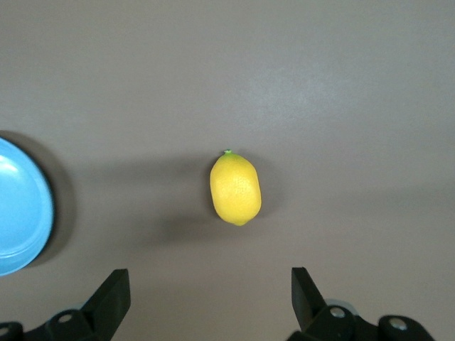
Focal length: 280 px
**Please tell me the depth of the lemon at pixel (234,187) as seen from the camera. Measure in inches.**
12.1 in

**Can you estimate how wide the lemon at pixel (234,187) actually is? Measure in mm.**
56 mm

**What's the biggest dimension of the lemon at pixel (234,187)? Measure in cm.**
9.4 cm

